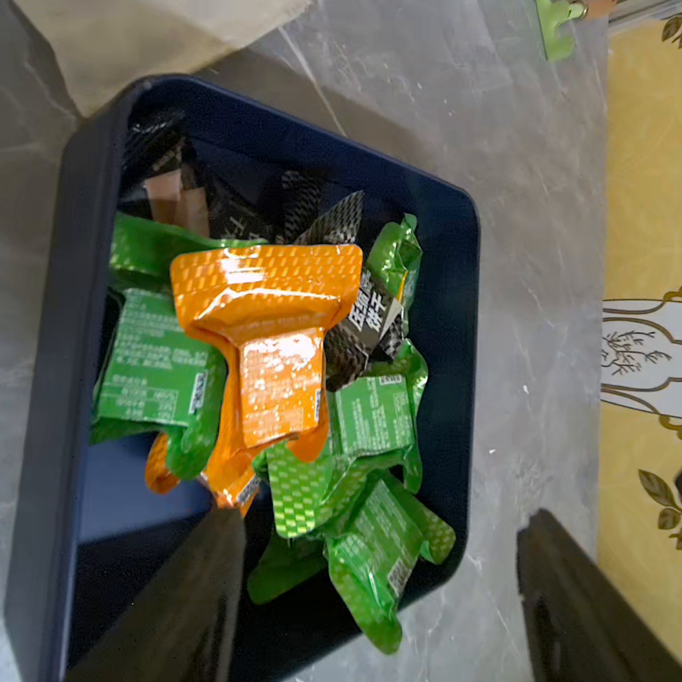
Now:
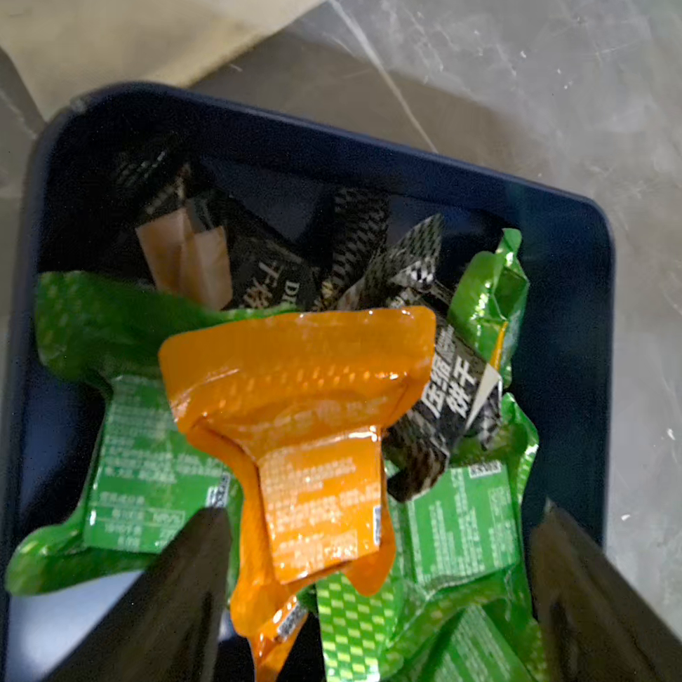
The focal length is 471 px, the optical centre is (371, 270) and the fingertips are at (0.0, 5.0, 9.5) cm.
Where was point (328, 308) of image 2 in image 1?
[287, 245]
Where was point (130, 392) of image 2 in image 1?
[137, 301]
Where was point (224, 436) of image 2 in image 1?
[212, 331]
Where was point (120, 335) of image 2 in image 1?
[131, 258]
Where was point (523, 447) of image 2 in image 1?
[417, 368]
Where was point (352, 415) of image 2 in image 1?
[302, 322]
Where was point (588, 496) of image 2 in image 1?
[461, 418]
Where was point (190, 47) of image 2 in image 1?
[181, 51]
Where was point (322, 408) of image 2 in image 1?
[281, 315]
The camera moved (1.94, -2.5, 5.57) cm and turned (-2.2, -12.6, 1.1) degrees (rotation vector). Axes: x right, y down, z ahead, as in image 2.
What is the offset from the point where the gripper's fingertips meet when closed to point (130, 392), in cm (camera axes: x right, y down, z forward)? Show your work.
In image 1: (137, 301)
Lens distortion: small
With the camera's turn undone = (137, 301) rotated by (2.2, 12.6, -1.1) degrees = (256, 284)
Parallax in x = 256 - 130 = 126 px
Pixels from centre = 256 - 371 = -115 px
Depth = (focal length × move right - pixels from centre × move ahead) / parallax = (471 × 1.94 - (-115) × 5.57) / 126 = (913.74 - (-640.55)) / 126 = 1554.29 / 126 = 12.3 cm
Right of the camera ≈ -6.3 cm
Down from the camera ≈ 3.0 cm
From the fingertips = (right, down, depth) - fingertips = (-6.3, 3.0, 12.3) - (0.0, 5.0, 9.5) = (-6.3, -2.0, 2.8) cm
Would closing now pinch that exact spot? no
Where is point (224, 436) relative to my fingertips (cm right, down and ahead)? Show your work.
In image 1: (212, 331)
Lens distortion: small
With the camera's turn undone = (212, 331) rotated by (2.2, 12.6, -1.1) degrees = (322, 312)
Parallax in y = 312 - 436 = -124 px
Pixels from centre = 312 - 270 = 42 px
Depth = (focal length × move down - pixels from centre × move ahead) / parallax = (471 × (-2.5) - 42 × 5.57) / (-124) = (-1177.5 - 233.94) / (-124) = -1411.44 / (-124) = 11.4 cm
Right of the camera ≈ -3.6 cm
Down from the camera ≈ 3.8 cm
From the fingertips = (right, down, depth) - fingertips = (-3.6, 3.8, 11.4) - (0.0, 5.0, 9.5) = (-3.6, -1.2, 1.9) cm
Would closing now pinch that exact spot? no
